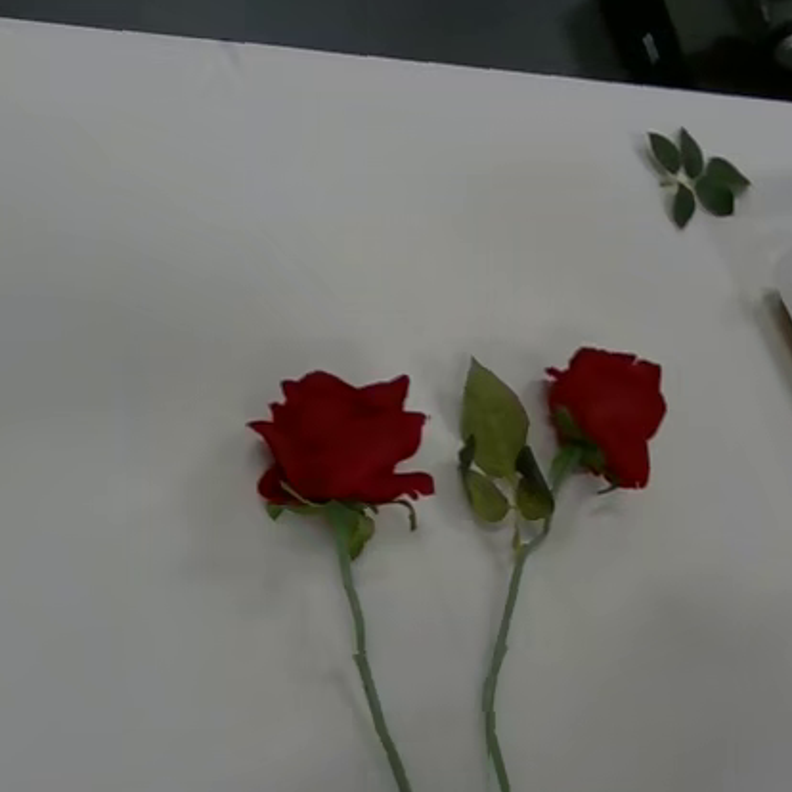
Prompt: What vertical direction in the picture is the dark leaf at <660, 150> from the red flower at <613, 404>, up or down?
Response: Up.

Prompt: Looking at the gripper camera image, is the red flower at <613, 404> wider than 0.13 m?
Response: No.

